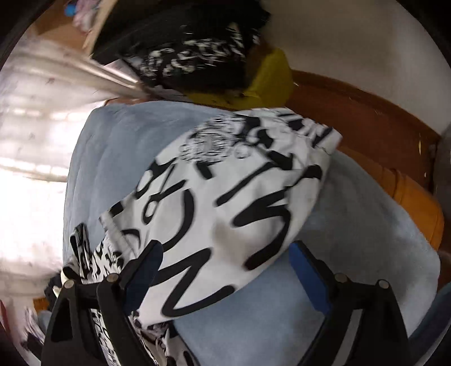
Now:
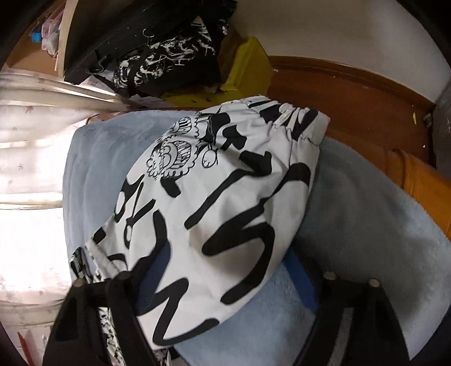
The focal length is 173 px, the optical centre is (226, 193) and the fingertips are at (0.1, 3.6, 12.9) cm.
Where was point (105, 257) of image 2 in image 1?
[119, 230]
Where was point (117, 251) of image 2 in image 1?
[133, 226]
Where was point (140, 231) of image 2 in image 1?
[167, 206]
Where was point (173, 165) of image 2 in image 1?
[208, 153]
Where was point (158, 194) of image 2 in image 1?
[190, 175]
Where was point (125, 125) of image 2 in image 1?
[153, 112]
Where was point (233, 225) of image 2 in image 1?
[261, 203]
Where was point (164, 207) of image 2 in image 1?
[195, 187]
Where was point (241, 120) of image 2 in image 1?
[271, 125]
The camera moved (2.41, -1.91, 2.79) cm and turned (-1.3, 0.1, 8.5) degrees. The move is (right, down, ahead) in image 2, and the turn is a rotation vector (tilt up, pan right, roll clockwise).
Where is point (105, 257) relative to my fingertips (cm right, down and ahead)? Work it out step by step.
Same point in image 1: (119, 230)
Lens distortion: too large to triangulate
Estimated depth ~ 19.6 cm
Right of the camera ~ -17.8 cm
Down from the camera ~ 9.4 cm
From the fingertips = (right, down, depth) - fingertips = (-17.8, 9.4, 19.6) - (0.1, 3.6, 12.9) = (-17.9, 5.8, 6.7) cm
Between the fingers? no
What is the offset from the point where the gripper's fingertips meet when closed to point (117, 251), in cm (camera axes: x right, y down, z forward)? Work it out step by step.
Same point in image 1: (133, 226)
Lens distortion: too large to triangulate
Estimated depth ~ 19.8 cm
Right of the camera ~ -15.2 cm
Down from the camera ~ 8.2 cm
From the fingertips = (right, down, depth) - fingertips = (-15.2, 8.2, 19.8) - (0.1, 3.6, 12.9) = (-15.3, 4.6, 6.9) cm
Between the fingers? no
